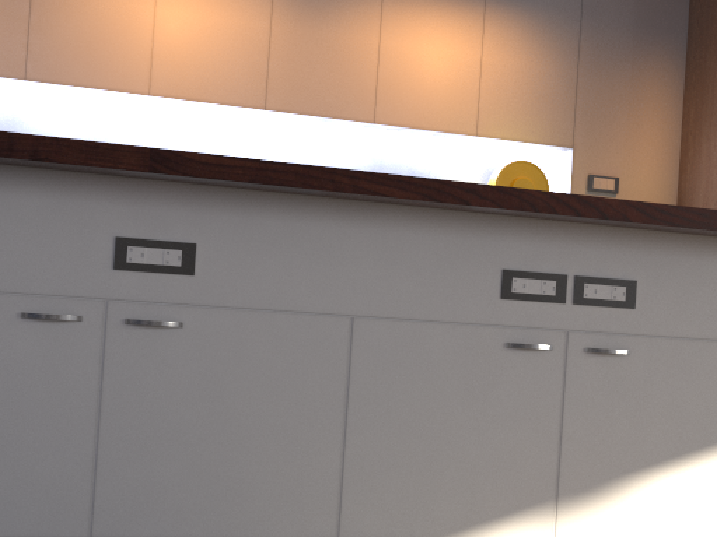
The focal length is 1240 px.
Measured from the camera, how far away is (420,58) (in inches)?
220

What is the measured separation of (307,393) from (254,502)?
256 millimetres

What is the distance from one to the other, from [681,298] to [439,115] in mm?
2807

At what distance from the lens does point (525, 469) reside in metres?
2.80

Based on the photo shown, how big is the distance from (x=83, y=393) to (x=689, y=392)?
1403 mm

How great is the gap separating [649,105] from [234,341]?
3.77 m

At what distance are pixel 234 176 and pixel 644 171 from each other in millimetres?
3737

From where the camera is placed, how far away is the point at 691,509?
2.92 metres

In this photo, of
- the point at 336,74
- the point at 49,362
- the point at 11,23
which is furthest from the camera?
the point at 336,74

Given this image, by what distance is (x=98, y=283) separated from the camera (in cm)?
256

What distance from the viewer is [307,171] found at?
8.41ft

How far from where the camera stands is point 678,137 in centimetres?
593

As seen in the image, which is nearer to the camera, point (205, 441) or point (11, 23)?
point (205, 441)

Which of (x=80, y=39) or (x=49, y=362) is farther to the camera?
(x=80, y=39)

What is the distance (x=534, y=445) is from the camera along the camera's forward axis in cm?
281

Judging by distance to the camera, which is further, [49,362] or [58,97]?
[58,97]

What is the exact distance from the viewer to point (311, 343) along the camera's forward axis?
268 cm

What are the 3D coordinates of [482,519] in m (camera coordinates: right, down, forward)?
(0.28, 0.57, 2.77)

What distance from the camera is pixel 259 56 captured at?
5382 mm

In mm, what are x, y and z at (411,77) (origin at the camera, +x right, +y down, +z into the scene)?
(236, -851, 5567)

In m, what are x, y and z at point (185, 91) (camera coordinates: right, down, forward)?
(-0.72, -0.74, 5.29)

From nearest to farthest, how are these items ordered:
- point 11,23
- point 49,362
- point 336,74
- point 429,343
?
point 49,362
point 429,343
point 11,23
point 336,74

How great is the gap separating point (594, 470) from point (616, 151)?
10.6ft
